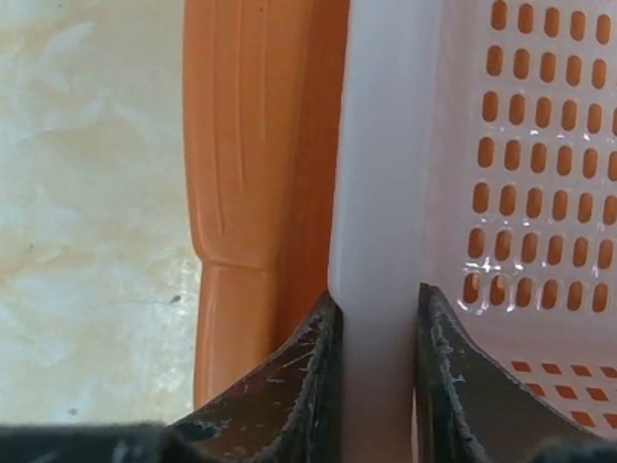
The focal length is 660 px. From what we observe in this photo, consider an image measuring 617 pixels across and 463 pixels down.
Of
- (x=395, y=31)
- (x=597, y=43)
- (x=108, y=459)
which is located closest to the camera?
(x=108, y=459)

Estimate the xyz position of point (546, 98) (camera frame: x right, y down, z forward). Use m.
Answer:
(0.081, -0.045, 0.215)

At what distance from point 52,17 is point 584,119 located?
18.7cm

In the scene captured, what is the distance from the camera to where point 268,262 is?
14.0 centimetres

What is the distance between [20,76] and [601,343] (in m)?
0.223

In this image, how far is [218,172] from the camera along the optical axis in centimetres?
13.6

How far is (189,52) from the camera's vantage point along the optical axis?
13.5cm

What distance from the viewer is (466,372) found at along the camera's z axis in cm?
9.1

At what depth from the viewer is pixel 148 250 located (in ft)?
0.805

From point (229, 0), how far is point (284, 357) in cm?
7.3

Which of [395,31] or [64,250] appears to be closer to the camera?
[395,31]

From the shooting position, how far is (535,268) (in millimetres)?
221

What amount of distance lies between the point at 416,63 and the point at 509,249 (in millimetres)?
118

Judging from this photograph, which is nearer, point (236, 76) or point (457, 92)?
point (236, 76)

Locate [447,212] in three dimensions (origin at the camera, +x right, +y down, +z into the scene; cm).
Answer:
(4.7, -0.6, 21.7)

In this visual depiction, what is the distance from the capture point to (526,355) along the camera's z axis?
0.731 ft

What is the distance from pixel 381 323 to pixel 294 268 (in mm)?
27

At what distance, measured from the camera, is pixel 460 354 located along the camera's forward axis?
98mm

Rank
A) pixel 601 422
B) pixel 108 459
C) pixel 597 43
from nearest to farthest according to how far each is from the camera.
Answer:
1. pixel 108 459
2. pixel 601 422
3. pixel 597 43

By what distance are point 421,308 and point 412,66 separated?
0.147ft

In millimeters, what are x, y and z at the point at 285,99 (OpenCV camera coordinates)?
(-4, -27, 137)

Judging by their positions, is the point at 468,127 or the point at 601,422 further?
the point at 468,127

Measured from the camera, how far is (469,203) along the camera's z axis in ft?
0.713
